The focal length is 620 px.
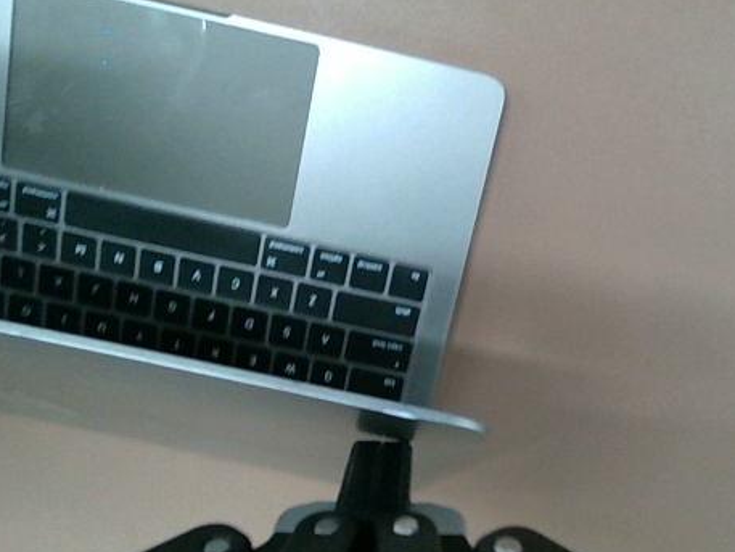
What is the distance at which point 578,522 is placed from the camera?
327 mm

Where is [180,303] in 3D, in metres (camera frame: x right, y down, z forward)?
(-0.089, 0.013, 0.309)

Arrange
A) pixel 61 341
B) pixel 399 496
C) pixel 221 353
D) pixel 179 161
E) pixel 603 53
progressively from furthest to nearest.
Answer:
1. pixel 221 353
2. pixel 179 161
3. pixel 603 53
4. pixel 61 341
5. pixel 399 496

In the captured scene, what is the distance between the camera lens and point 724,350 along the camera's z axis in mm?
296

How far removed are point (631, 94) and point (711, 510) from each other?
223 mm

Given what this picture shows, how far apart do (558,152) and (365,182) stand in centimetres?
9.1

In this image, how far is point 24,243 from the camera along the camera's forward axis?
1.014 feet

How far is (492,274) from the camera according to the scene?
298 mm

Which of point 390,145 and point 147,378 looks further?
point 147,378

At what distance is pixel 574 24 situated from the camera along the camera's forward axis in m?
0.266

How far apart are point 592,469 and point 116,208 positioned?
0.885 ft

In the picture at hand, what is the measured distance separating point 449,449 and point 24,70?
27.1 centimetres

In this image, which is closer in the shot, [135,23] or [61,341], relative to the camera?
[61,341]

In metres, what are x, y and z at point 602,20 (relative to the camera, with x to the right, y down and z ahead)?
(0.105, -0.114, 0.265)

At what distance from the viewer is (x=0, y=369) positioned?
330mm

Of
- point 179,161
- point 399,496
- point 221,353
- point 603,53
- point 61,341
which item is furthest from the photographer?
point 221,353

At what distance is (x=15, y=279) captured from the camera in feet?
1.031

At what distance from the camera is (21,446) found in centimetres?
34.6

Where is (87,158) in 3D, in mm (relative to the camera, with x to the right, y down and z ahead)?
(-128, -54, 296)

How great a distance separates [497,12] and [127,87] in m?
0.169

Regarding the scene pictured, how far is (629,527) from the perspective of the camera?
325 millimetres

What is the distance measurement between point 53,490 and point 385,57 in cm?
28.5

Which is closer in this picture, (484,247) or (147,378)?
(484,247)
